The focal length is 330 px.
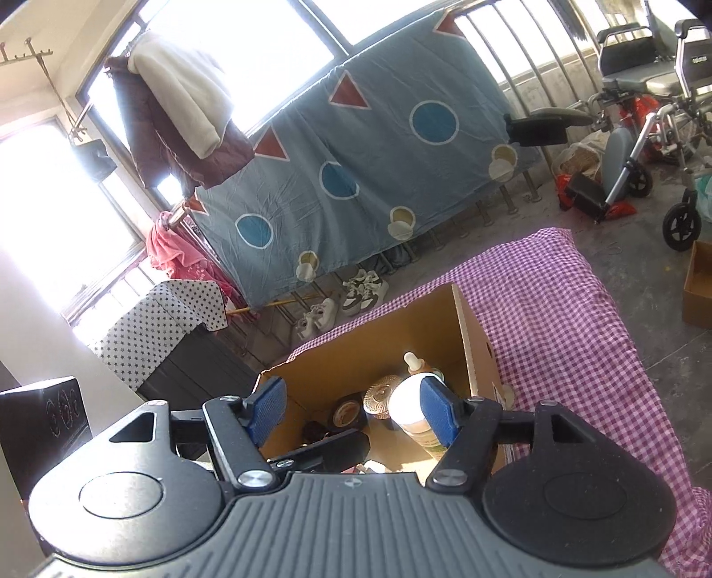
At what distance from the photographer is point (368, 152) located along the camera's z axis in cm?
132.3

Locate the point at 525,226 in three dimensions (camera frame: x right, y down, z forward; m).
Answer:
(0.735, -0.334, 1.268)

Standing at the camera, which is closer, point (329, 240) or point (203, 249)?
point (329, 240)

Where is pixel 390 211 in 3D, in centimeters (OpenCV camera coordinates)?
(16.9, -41.8, 146.9)

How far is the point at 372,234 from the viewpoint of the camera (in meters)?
1.545

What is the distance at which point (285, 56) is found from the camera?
1275 mm

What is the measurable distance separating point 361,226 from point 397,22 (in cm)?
101.8

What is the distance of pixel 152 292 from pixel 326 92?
3.537 feet

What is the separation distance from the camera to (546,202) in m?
1.280

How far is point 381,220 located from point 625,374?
4.465ft

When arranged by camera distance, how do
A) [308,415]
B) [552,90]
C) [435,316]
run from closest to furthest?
[435,316] → [308,415] → [552,90]

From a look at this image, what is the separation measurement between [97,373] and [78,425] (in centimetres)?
94.7

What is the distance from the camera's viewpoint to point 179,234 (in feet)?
5.614

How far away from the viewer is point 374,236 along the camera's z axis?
5.092 feet

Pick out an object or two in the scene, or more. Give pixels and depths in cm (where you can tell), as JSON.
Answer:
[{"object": "purple checked cloth", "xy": [556, 320], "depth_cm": 32.2}, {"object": "jar", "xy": [412, 411]}, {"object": "box", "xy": [356, 351], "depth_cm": 39.2}]

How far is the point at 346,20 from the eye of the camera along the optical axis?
3.754 ft

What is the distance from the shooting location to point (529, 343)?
0.328m

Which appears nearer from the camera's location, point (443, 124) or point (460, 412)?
point (460, 412)
